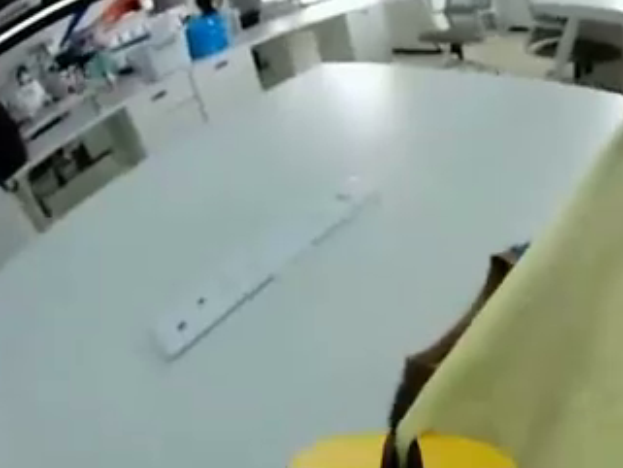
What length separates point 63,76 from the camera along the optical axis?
4751mm

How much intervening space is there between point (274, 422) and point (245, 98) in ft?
7.719

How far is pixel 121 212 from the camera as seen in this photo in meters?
0.659

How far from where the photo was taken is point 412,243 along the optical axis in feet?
1.218

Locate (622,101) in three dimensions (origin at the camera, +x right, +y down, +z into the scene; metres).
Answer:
(0.486, -0.227, 0.502)

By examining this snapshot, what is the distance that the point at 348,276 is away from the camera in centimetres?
36.1

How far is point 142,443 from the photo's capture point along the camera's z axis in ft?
0.912

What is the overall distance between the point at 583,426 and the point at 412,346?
0.134 m

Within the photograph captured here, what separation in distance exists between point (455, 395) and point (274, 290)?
0.875ft

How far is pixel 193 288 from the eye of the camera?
1.372ft

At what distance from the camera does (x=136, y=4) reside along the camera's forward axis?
537.5 centimetres

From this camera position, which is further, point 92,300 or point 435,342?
point 92,300

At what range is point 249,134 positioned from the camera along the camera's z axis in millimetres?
758

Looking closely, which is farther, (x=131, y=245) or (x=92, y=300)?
(x=131, y=245)

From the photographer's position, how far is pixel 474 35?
2626 mm

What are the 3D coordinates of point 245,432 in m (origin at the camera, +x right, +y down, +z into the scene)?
(-0.051, 0.136, 0.264)

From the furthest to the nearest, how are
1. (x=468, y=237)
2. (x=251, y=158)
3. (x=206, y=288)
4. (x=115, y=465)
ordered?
1. (x=251, y=158)
2. (x=206, y=288)
3. (x=468, y=237)
4. (x=115, y=465)

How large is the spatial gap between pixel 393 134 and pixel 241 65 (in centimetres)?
200.9

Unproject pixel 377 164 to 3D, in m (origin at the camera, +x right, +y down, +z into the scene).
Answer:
(0.082, -0.089, 0.516)

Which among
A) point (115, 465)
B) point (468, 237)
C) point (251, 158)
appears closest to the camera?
point (115, 465)

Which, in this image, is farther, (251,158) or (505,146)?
(251,158)

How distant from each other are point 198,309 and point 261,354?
9.9 centimetres

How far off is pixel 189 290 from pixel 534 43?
8.363 feet
